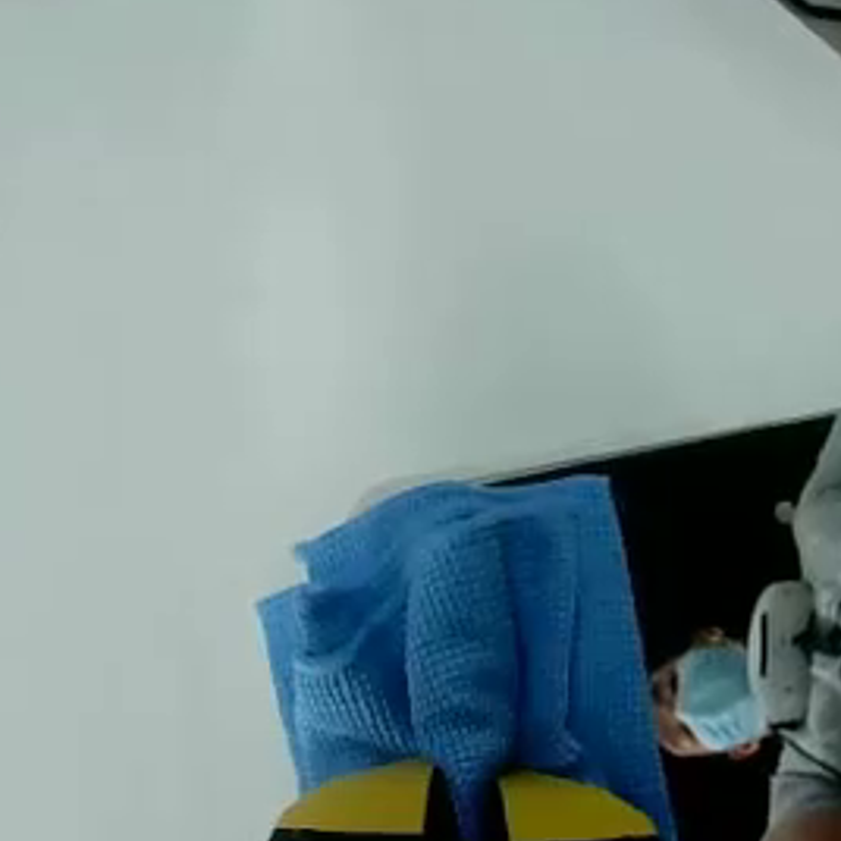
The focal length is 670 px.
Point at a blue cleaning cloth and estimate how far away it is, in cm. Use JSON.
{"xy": [459, 629], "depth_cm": 11.7}
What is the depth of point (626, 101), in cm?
22.6
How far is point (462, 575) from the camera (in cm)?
12.0
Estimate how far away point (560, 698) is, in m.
0.119
